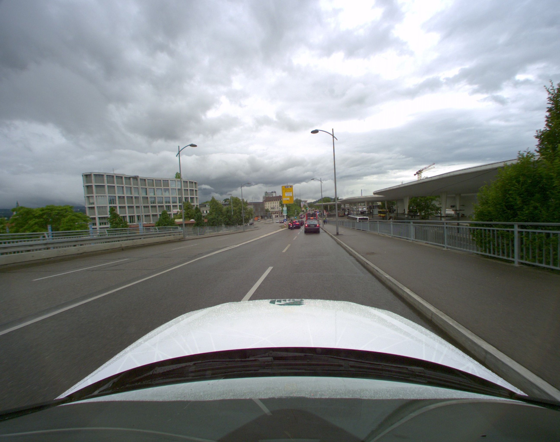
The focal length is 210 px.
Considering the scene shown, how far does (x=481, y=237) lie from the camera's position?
5.85 m

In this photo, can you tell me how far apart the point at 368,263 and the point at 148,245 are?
47.2ft

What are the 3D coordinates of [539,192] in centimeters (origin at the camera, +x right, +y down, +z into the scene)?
(574, -61, 471)

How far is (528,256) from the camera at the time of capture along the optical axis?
4.61m

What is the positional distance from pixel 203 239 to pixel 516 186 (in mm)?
19528

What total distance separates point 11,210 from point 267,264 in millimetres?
63183

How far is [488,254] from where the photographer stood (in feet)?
18.6

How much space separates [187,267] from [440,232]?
8.95 m

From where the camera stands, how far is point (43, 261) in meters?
8.71

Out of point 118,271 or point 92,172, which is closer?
point 118,271

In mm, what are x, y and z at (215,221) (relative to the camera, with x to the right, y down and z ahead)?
(-10552, 290, 32479)

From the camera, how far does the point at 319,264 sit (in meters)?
7.07

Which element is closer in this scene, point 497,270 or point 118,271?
point 497,270

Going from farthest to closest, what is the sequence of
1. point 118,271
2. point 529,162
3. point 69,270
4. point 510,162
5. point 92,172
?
point 92,172, point 69,270, point 118,271, point 510,162, point 529,162

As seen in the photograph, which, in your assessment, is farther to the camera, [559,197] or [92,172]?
[92,172]

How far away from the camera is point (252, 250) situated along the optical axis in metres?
10.2

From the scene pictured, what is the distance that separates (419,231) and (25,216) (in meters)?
71.2

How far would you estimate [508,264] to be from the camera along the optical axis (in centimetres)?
486

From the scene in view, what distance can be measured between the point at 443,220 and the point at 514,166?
2833 mm

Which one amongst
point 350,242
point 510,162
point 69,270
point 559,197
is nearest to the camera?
point 559,197

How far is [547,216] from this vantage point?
4.26 m

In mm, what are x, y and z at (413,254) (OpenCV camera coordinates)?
(4255, 1127, 6899)

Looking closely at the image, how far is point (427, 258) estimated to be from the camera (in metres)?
6.23
